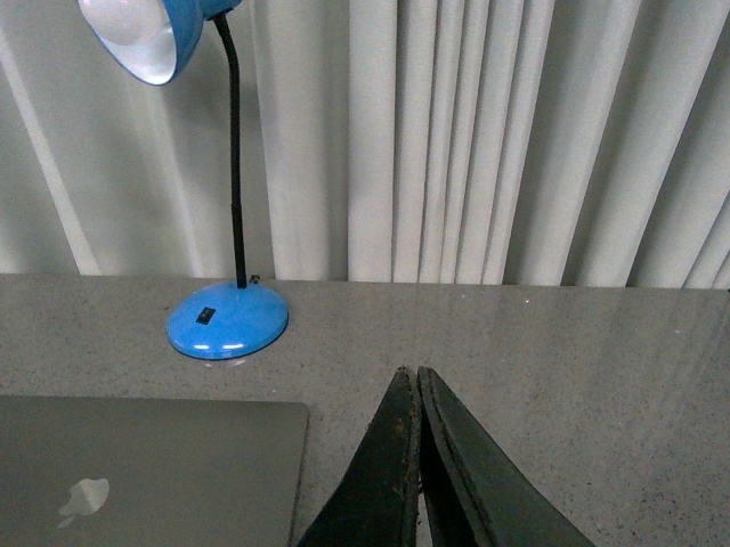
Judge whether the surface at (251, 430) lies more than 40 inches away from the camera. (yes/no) No.
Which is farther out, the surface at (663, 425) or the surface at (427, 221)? The surface at (427, 221).
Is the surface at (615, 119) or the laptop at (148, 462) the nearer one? The laptop at (148, 462).
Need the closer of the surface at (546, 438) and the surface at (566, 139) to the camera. The surface at (546, 438).
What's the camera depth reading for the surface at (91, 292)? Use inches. 23.4 inches.
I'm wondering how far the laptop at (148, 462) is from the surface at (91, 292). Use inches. 12.7 inches.
